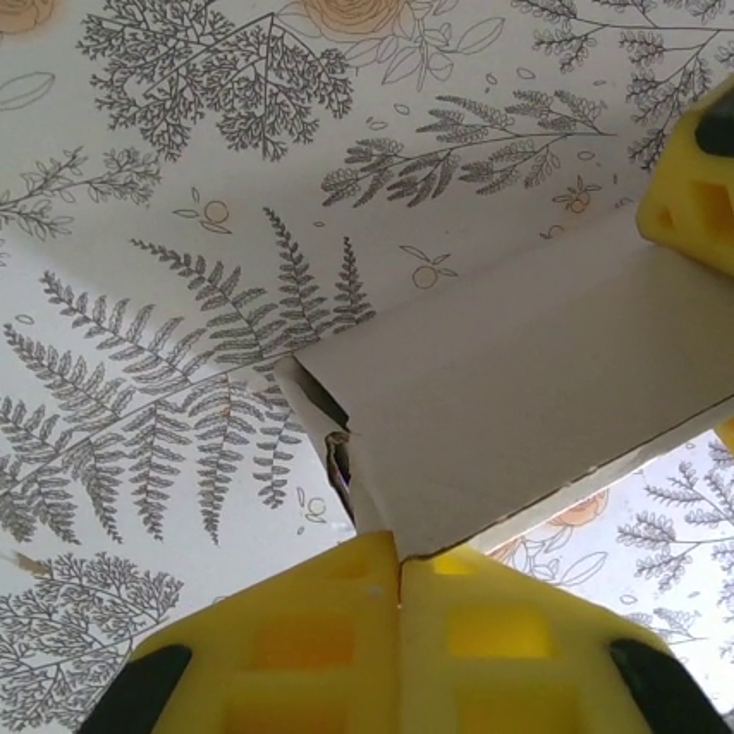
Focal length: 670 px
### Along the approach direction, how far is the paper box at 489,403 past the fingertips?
15 mm

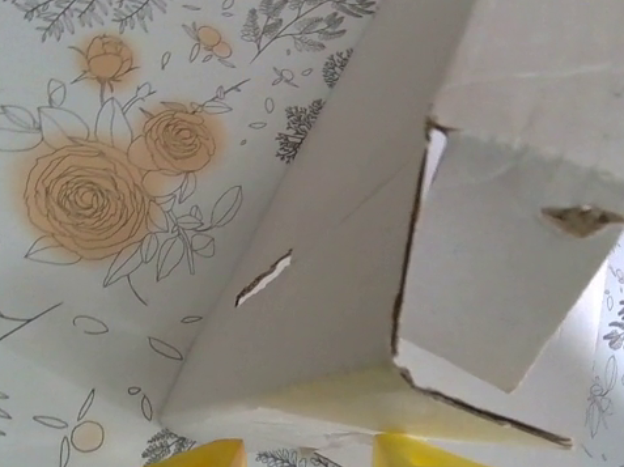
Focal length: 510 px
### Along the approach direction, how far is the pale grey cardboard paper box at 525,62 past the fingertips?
7 mm

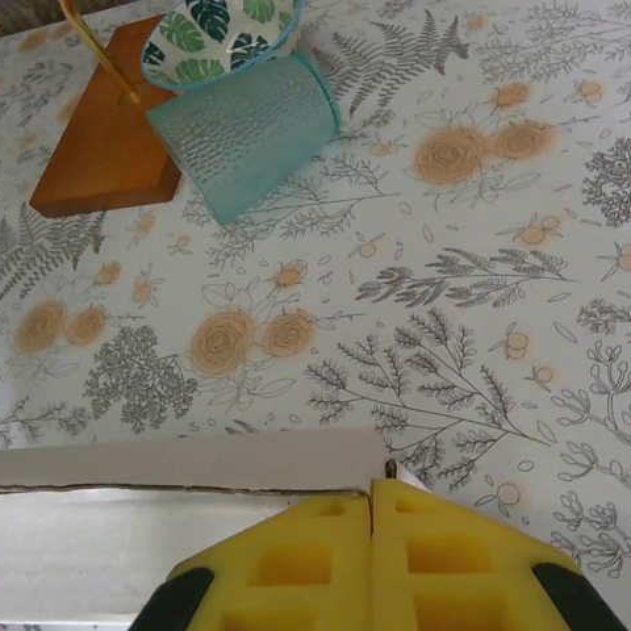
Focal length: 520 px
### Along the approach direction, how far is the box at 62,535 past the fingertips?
8 mm

